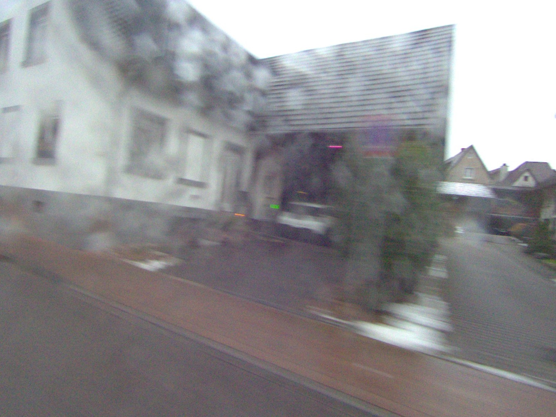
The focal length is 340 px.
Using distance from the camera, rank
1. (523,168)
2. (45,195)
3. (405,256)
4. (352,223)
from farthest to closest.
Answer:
(523,168), (45,195), (352,223), (405,256)

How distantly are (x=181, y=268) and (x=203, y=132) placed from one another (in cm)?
493

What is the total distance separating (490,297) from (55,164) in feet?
36.2

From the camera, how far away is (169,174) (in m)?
9.83

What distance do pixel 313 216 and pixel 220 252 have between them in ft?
14.9

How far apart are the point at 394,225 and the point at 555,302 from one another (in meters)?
6.44

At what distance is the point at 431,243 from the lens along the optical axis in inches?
202

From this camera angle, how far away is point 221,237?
1098 centimetres

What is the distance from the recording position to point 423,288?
640 centimetres

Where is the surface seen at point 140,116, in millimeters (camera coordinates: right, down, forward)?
(-3675, -2352, 9034)

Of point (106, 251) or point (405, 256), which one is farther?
point (106, 251)

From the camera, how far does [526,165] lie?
5099 centimetres

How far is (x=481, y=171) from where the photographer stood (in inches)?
1785

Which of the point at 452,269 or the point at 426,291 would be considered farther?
the point at 452,269

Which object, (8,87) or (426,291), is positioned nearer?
(426,291)

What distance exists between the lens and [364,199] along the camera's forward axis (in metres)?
5.21

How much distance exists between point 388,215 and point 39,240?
27.4 ft

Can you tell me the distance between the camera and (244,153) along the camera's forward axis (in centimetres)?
1290

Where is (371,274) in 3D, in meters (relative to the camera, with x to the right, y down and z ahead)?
(1.44, 0.98, 5.35)

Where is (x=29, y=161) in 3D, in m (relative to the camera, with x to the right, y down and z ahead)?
(-7.10, -1.30, 9.44)

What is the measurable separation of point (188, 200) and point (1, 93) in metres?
6.77

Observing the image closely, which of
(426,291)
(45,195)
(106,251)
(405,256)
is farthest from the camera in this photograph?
(45,195)

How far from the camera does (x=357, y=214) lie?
17.1 feet
